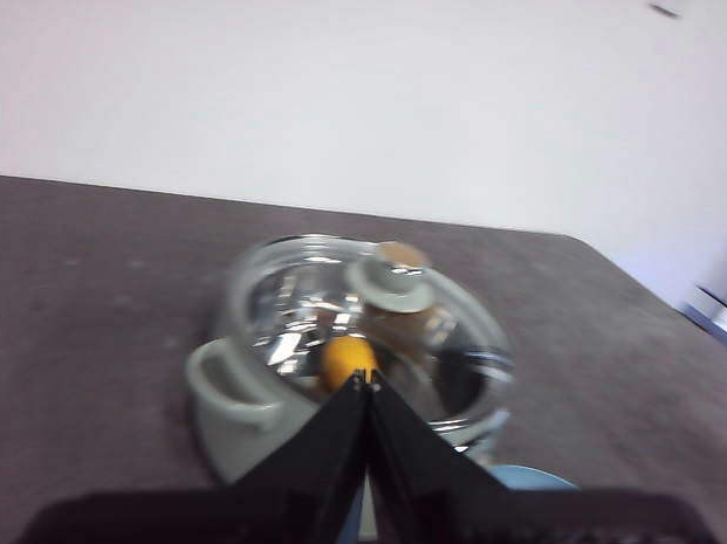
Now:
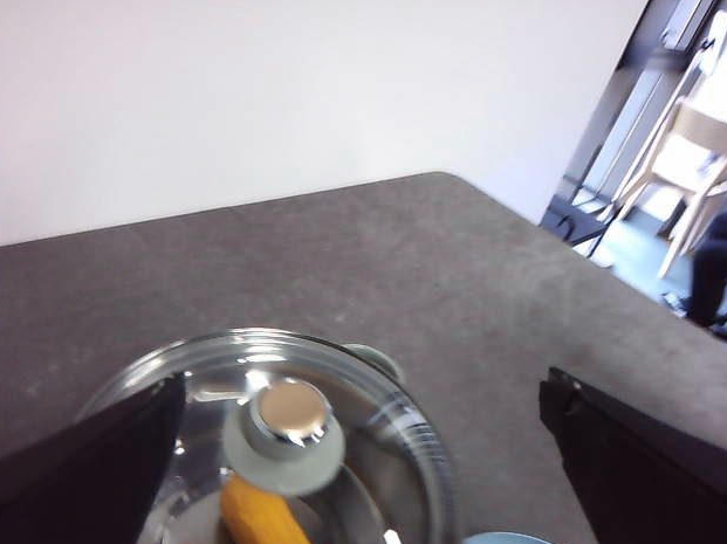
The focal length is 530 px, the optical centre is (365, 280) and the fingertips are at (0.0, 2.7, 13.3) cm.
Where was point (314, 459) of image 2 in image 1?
[407, 296]
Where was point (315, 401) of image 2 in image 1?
[419, 258]
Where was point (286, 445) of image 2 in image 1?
[392, 272]
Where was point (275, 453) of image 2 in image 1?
[384, 278]
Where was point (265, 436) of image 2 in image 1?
[380, 266]
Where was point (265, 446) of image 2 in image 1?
[379, 274]
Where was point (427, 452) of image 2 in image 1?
[498, 366]
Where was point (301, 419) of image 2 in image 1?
[407, 261]
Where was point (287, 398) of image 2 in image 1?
[400, 250]
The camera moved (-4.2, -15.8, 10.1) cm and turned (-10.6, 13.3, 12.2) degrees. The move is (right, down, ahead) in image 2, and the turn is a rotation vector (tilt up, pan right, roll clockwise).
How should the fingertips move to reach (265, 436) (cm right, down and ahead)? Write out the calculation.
In image 1: (380, 266)
Lens distortion: small
Corrected for the turn = (380, 266) rotated by (10.6, -13.3, -12.2) degrees = (241, 176)
Shift in y = 176 − 436 = -260 px
Pixels from centre = 176 − 280 = -104 px
Depth = (focal length × move down − pixels from centre × move ahead) ÷ shift = (530 × (-15.8) − (-104) × 10.1) ÷ (-260) = (-8374 − (-1050.4)) ÷ (-260) = -7323.6 ÷ (-260) = 28.2 cm
Right of the camera = (x − centre x) × depth ÷ focal length = (265 − 365) × 28.2 ÷ 530 = -5.3 cm
Down from the camera = (y − centre y) × depth ÷ focal length = (436 − 280) × 28.2 ÷ 530 = 8.3 cm
From the fingertips = (right, down, depth) − fingertips = (-5.3, 8.3, 28.2) − (0.0, 2.7, 13.3) = (-5.3, 5.6, 14.9) cm
Would the fingertips close on that exact spot? no
